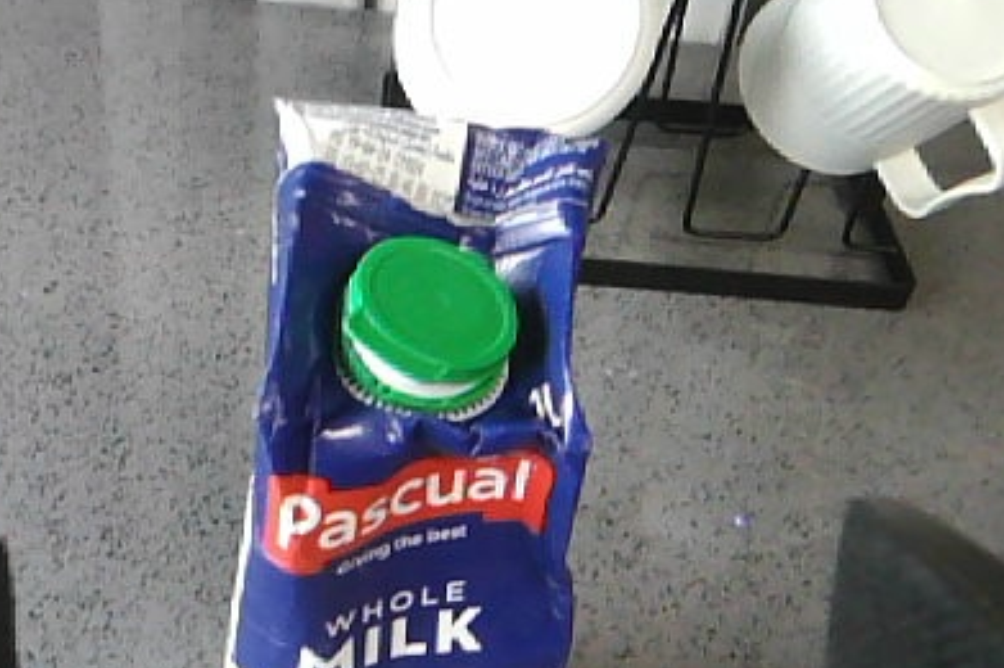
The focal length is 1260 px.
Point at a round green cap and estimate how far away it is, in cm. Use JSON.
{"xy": [430, 314], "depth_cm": 21.3}
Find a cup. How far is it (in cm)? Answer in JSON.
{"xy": [907, 37], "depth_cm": 42.0}
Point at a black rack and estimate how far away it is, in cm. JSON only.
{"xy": [702, 211], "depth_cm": 55.9}
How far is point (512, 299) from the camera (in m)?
0.223
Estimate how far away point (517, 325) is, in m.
0.226
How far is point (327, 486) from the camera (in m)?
0.210
